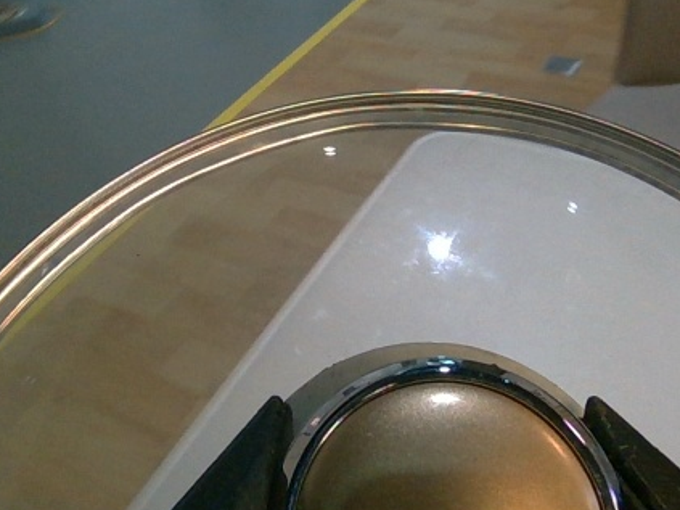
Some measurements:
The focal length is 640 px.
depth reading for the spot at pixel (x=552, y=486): 8 centimetres
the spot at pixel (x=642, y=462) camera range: 8 centimetres
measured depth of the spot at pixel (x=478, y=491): 8 centimetres
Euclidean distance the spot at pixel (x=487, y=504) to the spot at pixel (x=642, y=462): 2 centimetres
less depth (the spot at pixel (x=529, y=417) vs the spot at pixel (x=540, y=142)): The spot at pixel (x=529, y=417)
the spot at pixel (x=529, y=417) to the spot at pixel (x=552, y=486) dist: 1 centimetre
